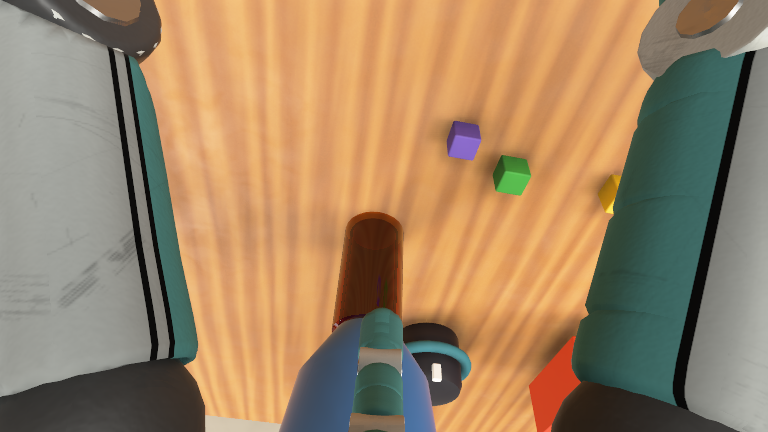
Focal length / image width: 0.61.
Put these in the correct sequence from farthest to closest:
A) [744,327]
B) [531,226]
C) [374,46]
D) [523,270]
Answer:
1. [523,270]
2. [531,226]
3. [374,46]
4. [744,327]

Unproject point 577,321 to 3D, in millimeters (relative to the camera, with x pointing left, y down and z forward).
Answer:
(-280, 153, 685)

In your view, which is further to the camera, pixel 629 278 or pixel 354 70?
pixel 354 70

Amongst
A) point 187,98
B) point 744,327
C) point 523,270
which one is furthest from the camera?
point 523,270

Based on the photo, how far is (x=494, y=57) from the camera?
41.1 cm

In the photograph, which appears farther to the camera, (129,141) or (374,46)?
(374,46)

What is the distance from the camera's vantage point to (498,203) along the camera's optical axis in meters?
0.530

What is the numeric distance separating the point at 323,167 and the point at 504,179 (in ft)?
0.616

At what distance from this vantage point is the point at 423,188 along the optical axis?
0.519 m

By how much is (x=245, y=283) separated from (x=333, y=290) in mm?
122

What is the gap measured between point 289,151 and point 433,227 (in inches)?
7.46

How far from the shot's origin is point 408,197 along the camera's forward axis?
0.530m

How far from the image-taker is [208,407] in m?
0.949

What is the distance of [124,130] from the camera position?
0.167ft

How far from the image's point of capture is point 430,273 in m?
0.622

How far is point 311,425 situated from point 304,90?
287mm

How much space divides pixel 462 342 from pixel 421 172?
347mm

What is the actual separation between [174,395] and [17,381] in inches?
0.49

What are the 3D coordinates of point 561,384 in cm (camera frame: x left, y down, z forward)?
(-24.2, 23.0, 64.5)

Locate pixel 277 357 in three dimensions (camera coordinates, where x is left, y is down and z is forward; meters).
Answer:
(0.179, 0.238, 0.795)

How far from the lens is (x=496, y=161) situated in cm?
48.9

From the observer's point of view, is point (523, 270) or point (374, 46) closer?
point (374, 46)

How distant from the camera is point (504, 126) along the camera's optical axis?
0.459m
